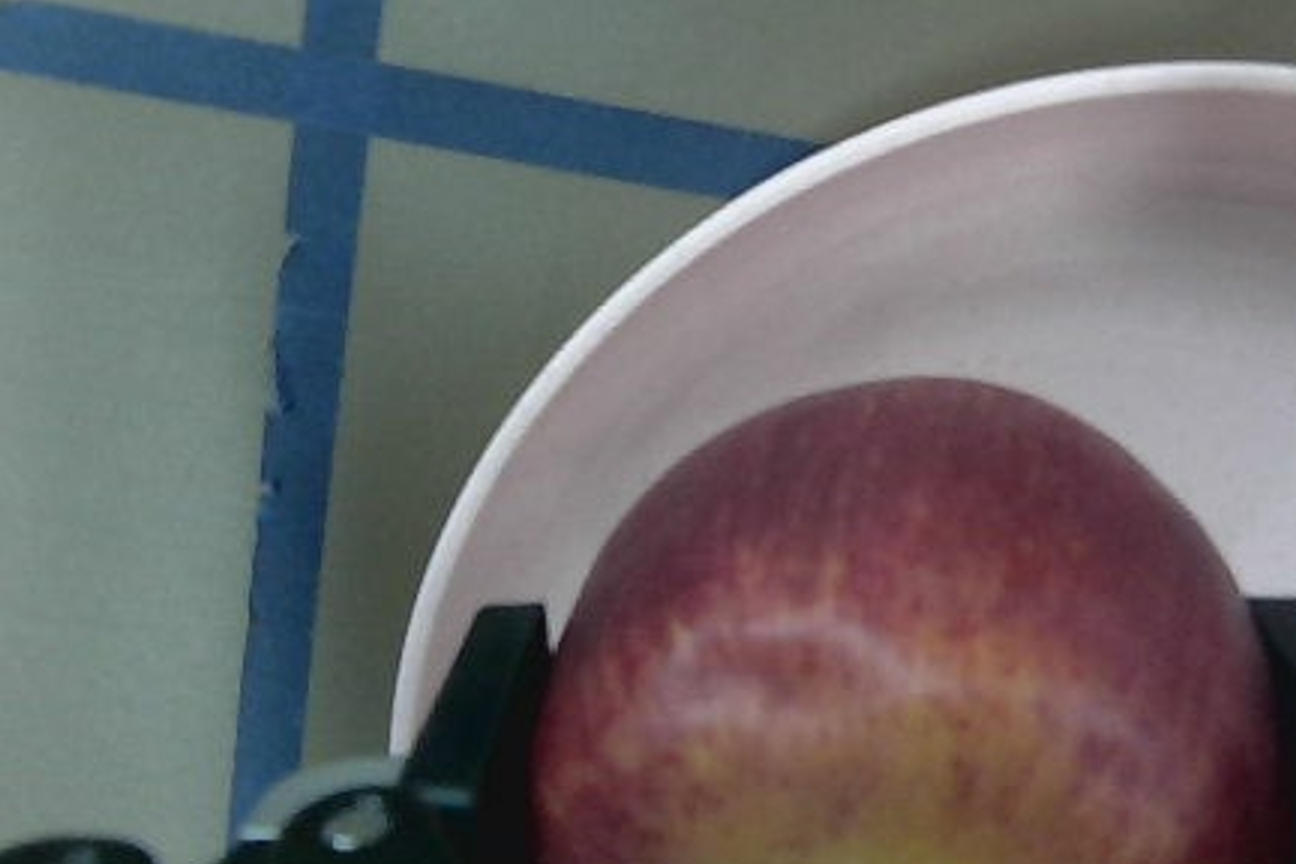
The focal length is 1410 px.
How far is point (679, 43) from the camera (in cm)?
18.1
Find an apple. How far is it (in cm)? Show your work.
Location: (907, 742)
Endpoints: (544, 714), (1270, 714)
Size in the image = 1270 - 544 = 726 px
Physical size ≈ 6.6 cm
Depth = focal length * physical size / size in the image = 1410 * 6.6 / 726 = 12.8 cm
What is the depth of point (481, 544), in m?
0.172
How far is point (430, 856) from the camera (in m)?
0.101
